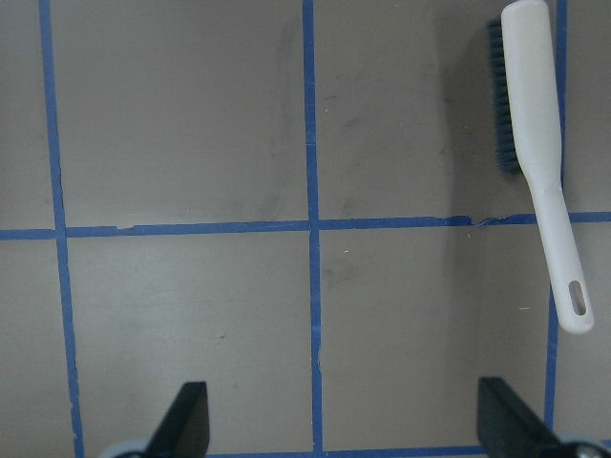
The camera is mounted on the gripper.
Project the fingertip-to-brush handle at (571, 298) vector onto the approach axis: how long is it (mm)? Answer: Approx. 192 mm.
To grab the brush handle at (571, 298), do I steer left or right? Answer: Right.
